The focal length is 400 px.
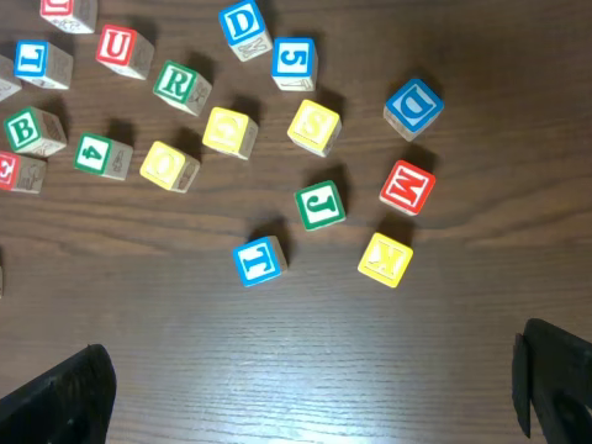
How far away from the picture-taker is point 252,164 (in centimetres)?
33.1

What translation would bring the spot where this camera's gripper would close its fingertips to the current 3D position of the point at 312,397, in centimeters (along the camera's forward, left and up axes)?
(22.3, -1.2, -10.6)

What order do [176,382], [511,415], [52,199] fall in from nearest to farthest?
[511,415] → [176,382] → [52,199]

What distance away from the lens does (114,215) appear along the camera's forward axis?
13.84 inches

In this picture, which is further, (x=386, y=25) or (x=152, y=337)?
(x=152, y=337)

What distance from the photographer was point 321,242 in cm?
32.0

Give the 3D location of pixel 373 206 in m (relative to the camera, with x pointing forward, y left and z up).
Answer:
(0.313, -0.061, 0.012)

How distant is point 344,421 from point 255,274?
0.14 metres

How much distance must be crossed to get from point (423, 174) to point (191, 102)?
188 mm

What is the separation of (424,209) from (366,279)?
71mm

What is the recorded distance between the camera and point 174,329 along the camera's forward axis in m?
0.34

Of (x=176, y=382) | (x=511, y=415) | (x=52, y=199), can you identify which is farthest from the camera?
(x=52, y=199)

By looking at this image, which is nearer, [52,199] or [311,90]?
[311,90]

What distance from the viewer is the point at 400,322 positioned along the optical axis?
12.13 inches

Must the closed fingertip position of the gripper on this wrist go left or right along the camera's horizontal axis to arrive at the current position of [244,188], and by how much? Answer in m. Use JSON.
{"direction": "left", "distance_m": 0.043}

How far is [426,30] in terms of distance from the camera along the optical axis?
1.016ft

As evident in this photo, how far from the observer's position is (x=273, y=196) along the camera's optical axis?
32.7 centimetres

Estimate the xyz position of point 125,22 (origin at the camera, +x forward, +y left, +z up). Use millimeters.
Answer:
(354, 151, 177)

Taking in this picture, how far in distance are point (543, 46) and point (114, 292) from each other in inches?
15.73

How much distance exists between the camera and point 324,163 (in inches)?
12.63

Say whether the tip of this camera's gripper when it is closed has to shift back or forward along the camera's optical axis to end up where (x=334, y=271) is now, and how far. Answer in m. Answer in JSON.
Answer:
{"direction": "forward", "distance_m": 0.223}

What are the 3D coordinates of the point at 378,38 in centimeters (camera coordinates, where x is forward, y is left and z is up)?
(31.6, -6.6, 14.6)

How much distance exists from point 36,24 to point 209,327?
320 mm

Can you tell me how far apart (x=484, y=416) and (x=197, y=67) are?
360 millimetres

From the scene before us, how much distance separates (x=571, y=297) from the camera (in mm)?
287

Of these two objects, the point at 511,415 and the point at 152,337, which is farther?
the point at 152,337

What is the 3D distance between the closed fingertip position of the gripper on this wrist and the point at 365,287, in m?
0.23
